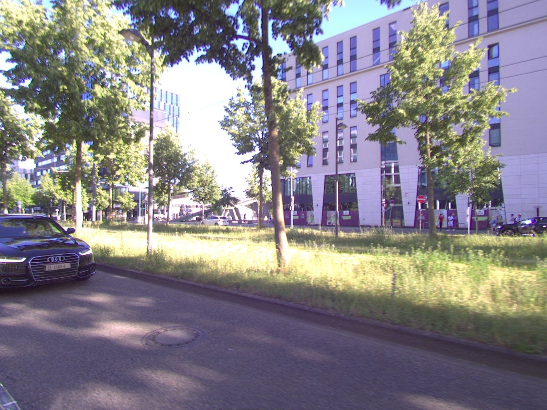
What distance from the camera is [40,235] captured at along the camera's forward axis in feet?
26.0

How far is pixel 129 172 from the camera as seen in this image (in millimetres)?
34312

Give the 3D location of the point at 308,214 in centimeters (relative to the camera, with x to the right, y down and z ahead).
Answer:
(490, 125, 4891)

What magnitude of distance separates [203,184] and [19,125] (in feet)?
85.8

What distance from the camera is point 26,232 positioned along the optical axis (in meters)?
7.76

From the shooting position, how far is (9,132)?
18335 millimetres

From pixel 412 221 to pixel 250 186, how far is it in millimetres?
18924

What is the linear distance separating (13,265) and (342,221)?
137 ft

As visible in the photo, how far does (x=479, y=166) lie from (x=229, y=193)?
47.6m

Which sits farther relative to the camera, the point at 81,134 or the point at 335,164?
the point at 335,164

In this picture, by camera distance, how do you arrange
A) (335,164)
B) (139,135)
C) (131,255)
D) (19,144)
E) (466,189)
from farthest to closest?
1. (335,164)
2. (466,189)
3. (19,144)
4. (139,135)
5. (131,255)

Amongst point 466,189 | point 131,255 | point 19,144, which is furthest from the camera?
point 466,189

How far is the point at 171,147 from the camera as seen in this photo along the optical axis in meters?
26.5

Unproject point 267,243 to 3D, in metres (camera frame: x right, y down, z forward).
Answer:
(-0.29, 1.65, 14.90)

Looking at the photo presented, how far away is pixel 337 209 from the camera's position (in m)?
46.1

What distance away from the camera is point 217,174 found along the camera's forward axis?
142 ft

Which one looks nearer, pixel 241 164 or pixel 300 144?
pixel 300 144

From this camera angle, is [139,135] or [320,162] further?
[320,162]

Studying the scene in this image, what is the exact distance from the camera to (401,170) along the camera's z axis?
40.9 metres

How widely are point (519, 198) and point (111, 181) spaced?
40.4 meters

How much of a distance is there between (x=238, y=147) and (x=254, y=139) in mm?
1672

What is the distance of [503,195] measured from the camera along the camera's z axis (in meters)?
35.1

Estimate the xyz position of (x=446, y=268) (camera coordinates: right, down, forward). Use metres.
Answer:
(3.10, 1.12, 6.34)
